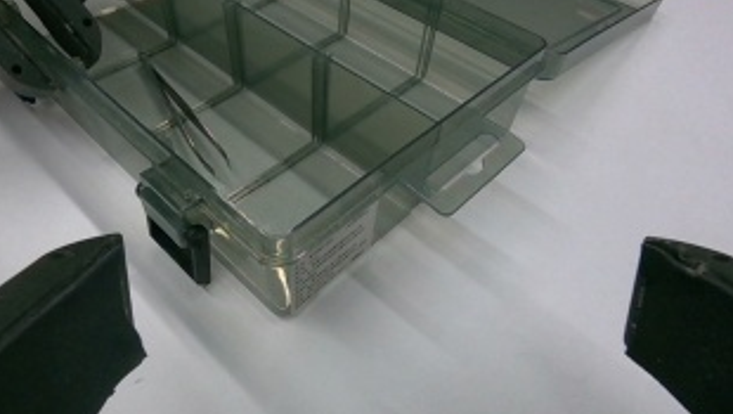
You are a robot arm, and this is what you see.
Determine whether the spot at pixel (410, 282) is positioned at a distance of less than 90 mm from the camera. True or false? False
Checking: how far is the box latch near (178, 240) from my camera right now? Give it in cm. 13.9 cm
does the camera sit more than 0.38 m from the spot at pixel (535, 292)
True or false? False
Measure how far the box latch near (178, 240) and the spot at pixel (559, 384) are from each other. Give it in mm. 114 mm
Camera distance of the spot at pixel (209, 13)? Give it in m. 0.206 m
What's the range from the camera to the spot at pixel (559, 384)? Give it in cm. 14.7 cm
